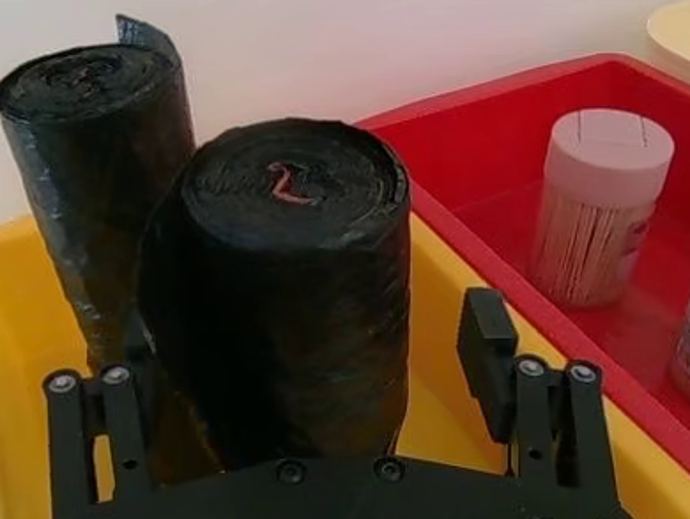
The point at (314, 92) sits 385 mm from the camera.
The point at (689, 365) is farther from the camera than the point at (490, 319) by 133 mm.
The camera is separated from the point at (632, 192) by 307 mm.
